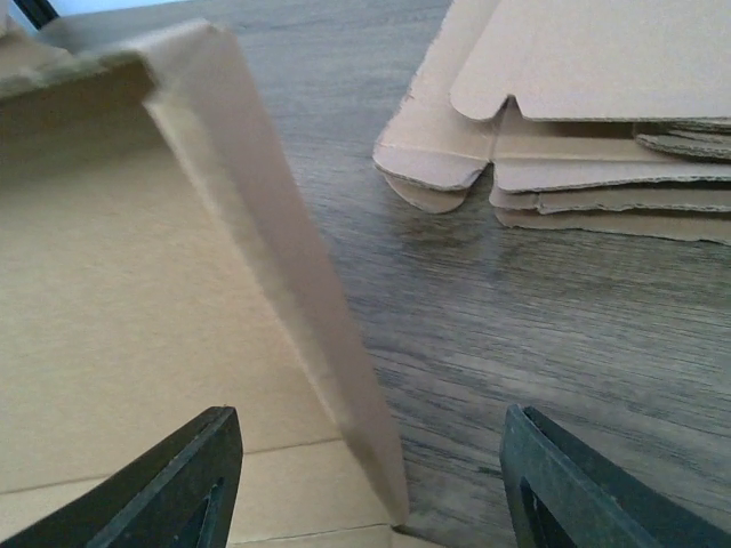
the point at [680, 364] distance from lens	14.3 cm
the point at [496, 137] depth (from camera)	22.2 cm
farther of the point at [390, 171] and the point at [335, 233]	the point at [335, 233]
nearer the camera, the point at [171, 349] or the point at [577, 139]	the point at [171, 349]
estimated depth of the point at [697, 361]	14.3 cm
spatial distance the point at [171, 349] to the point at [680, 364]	15.8 cm
